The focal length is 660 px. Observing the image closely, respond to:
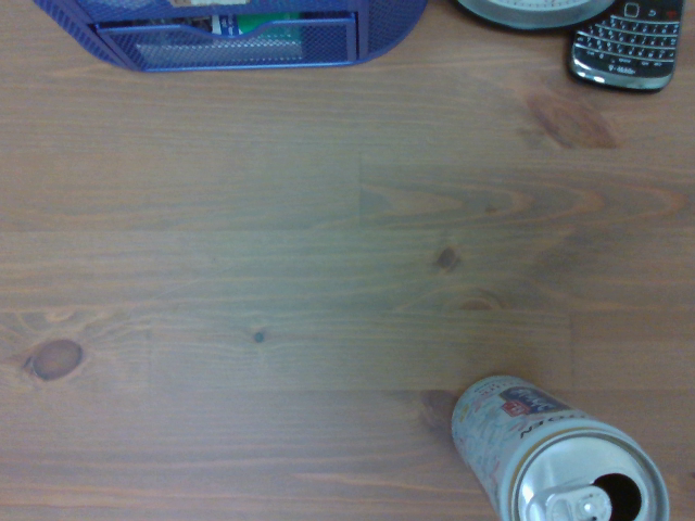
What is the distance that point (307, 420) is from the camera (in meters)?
0.36

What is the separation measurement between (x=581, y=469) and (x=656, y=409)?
16.2 cm

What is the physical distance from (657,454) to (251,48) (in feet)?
1.00

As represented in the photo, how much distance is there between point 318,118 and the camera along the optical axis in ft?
1.20

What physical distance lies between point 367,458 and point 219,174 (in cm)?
17.5

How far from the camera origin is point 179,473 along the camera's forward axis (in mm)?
358

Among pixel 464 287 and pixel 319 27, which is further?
pixel 464 287

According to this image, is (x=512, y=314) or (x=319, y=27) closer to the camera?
(x=319, y=27)

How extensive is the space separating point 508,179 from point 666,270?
0.10 metres

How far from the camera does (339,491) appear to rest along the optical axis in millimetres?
357

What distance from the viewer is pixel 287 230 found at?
14.26 inches

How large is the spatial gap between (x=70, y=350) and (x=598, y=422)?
270 mm

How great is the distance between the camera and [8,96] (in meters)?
0.36

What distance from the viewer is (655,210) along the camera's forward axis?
14.29 inches

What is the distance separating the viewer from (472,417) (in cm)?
30.9

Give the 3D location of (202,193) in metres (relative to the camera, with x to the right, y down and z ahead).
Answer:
(-0.080, -0.033, 0.363)

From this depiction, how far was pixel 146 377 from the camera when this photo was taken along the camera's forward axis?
359mm

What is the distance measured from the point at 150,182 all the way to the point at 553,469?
252mm

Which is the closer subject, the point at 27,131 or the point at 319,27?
the point at 319,27

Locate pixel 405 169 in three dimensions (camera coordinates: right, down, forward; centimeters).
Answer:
(3.1, -4.7, 36.3)

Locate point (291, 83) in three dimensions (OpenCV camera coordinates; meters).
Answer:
(-0.032, -0.095, 0.365)
